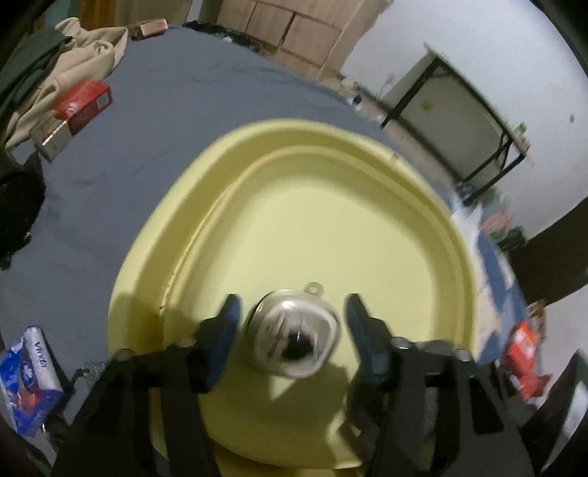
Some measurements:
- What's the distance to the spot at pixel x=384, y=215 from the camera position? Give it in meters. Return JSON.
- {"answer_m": 0.194}
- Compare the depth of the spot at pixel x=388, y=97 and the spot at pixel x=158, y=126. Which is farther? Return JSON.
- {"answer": "spot at pixel x=388, y=97"}
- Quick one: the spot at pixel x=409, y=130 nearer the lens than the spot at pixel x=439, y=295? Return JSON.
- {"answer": false}
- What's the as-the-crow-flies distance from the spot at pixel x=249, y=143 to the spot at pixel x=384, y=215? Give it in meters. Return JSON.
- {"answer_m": 0.131}
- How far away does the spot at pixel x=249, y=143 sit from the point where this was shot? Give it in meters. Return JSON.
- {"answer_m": 0.146}
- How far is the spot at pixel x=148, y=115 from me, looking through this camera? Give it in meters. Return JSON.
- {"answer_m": 0.165}
